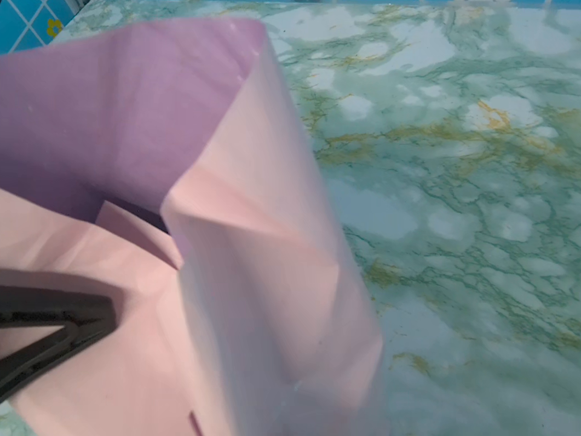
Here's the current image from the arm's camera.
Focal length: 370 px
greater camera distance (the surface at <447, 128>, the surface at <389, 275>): The surface at <447, 128>
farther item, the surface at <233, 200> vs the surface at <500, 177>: The surface at <500, 177>
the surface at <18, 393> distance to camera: 11.9 cm
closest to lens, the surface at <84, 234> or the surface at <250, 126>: The surface at <250, 126>
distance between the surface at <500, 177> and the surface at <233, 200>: 25.6 cm
